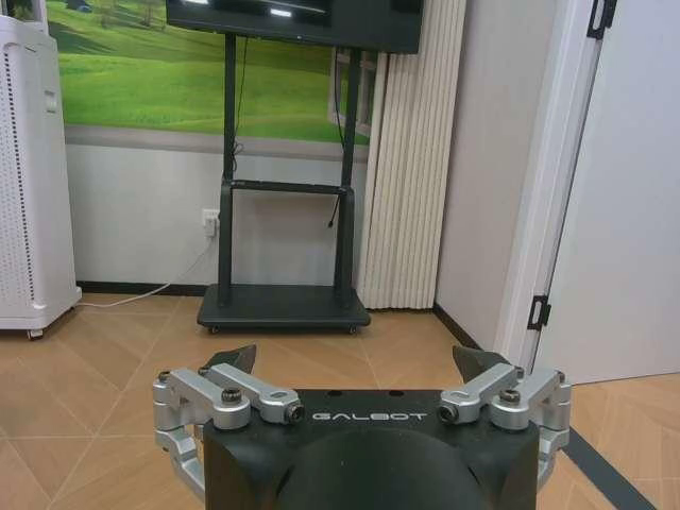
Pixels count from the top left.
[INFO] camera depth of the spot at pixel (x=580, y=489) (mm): 1018
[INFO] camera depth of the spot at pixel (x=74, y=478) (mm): 928
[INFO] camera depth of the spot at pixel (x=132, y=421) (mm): 1124
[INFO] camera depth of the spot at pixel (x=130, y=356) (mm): 1446
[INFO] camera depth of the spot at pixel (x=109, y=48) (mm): 1700
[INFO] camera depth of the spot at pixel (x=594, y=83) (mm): 1214
